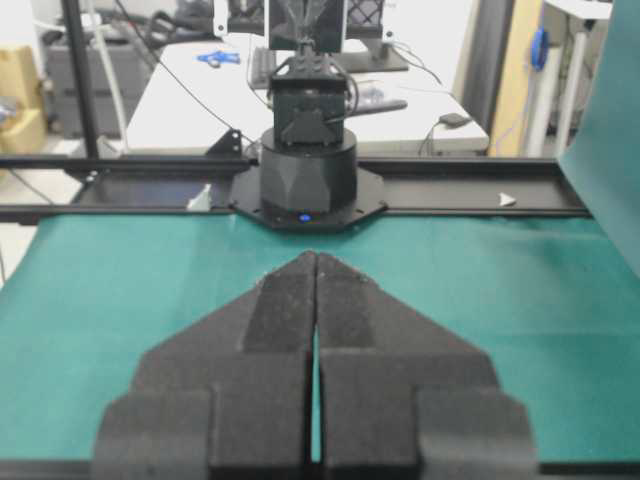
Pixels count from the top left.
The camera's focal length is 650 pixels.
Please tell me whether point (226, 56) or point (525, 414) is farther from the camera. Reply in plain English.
Point (226, 56) lies farther out.
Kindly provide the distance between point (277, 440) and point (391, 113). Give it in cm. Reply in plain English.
Just about 120.1 centimeters.
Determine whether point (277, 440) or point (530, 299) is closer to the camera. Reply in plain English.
I'd say point (277, 440).
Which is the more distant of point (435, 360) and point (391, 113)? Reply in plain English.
It's point (391, 113).
